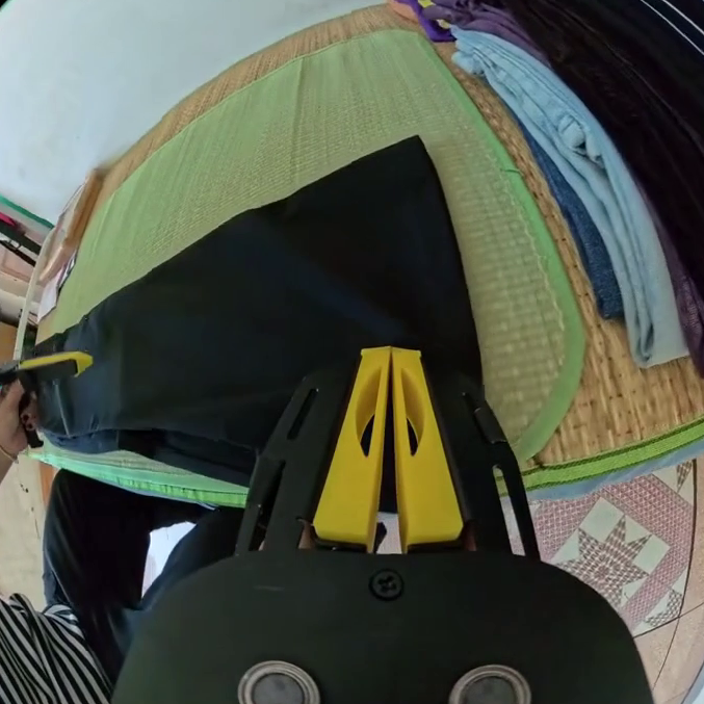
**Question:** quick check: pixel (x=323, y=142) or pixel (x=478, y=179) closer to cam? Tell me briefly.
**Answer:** Pixel (x=478, y=179) is closest.

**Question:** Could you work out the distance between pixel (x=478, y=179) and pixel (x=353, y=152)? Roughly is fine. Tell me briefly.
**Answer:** I'd say 143 mm.

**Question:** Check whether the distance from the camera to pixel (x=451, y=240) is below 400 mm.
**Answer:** yes

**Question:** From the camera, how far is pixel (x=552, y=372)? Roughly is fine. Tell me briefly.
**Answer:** 158 mm from the camera.

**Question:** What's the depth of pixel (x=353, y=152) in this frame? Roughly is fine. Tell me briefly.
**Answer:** Roughly 276 mm.

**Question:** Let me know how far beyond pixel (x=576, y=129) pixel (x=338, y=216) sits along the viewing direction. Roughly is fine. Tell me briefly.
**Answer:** It's 123 mm deeper.

